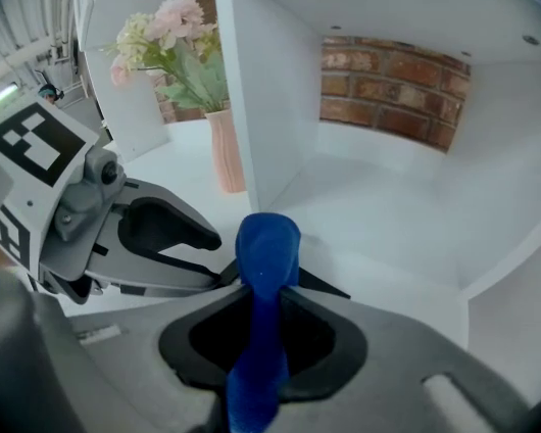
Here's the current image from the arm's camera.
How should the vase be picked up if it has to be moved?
Gently around its body, keeping it upright.
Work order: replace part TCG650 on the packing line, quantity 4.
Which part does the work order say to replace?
TCG650
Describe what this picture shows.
A robot gripper holds something soft and blue in front of white shelving, with a pink vase of flowers on one shelf and brick wall visible behind.
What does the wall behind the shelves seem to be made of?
It seems to be made of reddish-brown bricks.
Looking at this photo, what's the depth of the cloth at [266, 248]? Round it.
12cm
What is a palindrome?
A palindrome is a word or phrase that reads the same forwards and backwards, such as "level".
